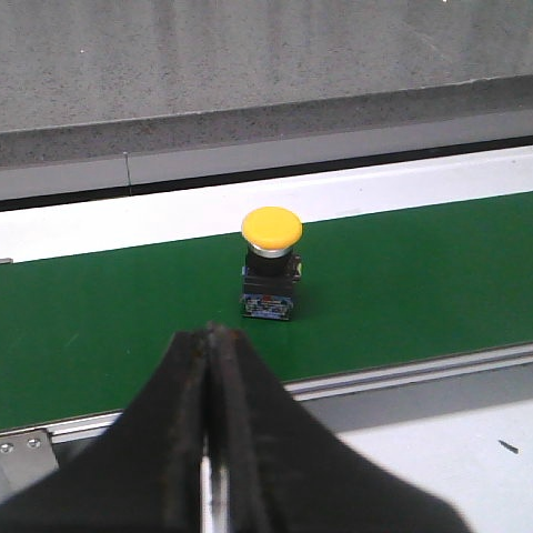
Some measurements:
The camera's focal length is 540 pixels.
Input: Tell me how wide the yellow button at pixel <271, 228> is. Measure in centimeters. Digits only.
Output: 3.6
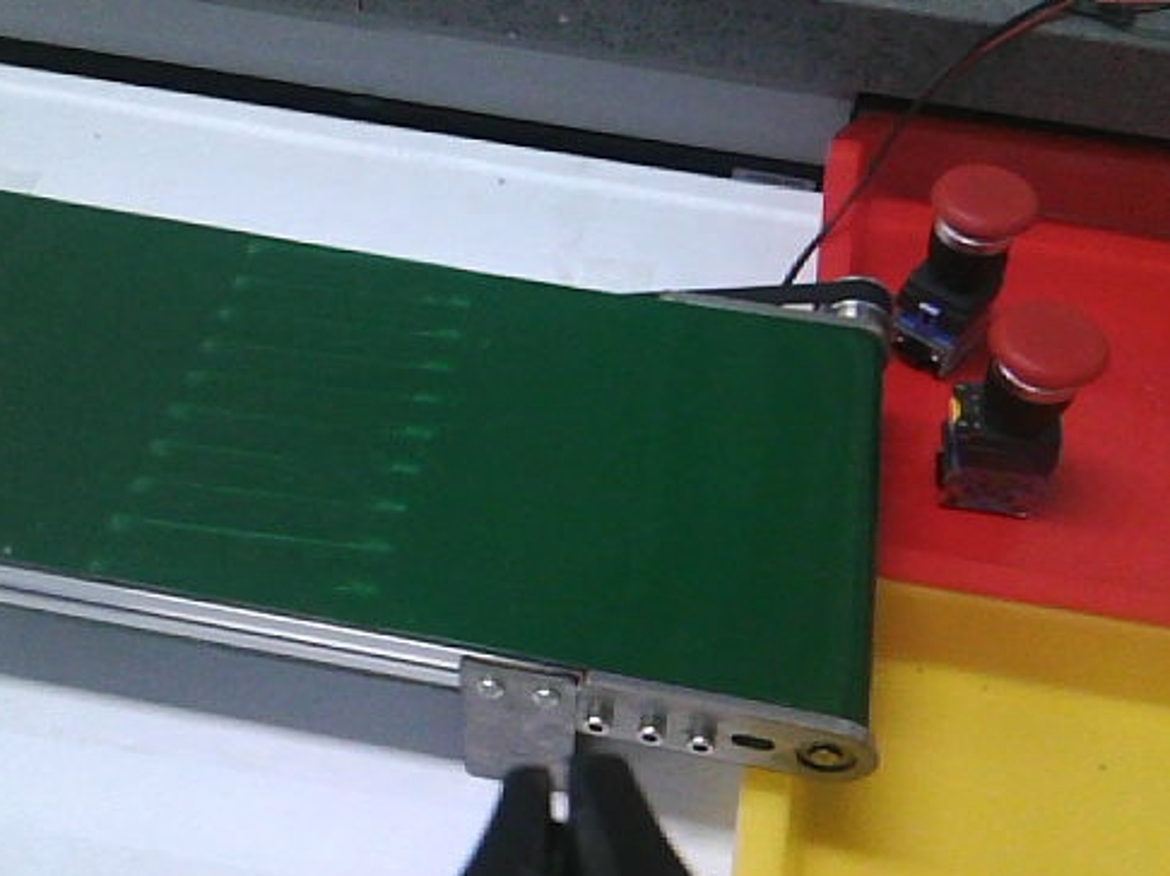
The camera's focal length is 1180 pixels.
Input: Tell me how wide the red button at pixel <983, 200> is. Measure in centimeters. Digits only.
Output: 3.6
